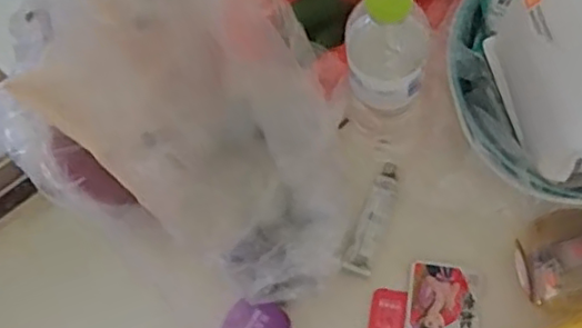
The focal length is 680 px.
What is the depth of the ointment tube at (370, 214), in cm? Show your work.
Opposite edges: (393, 163), (353, 274)
Real size ≈ 11.2 cm
Apparent size = √((393 - 353)² + (274 - 163)²) = 118 px
Depth = focal length × real size / apparent size = 680 × 11.2 / 118 = 64.5 cm
